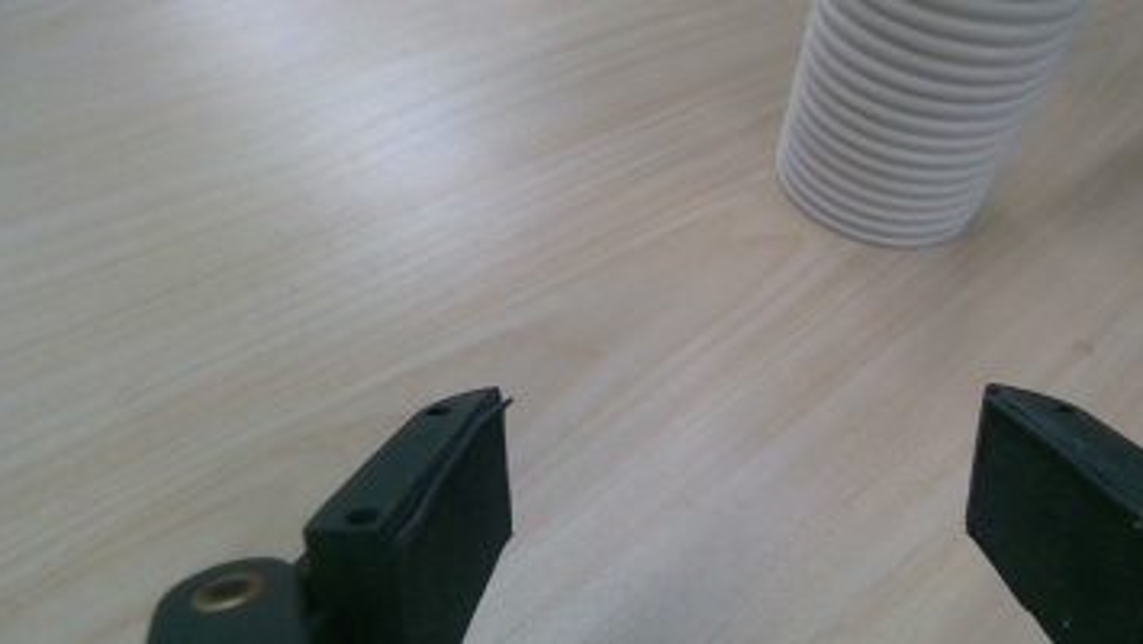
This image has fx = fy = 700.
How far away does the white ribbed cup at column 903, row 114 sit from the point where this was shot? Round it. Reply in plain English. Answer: Roughly 20 centimeters from the viewpoint.
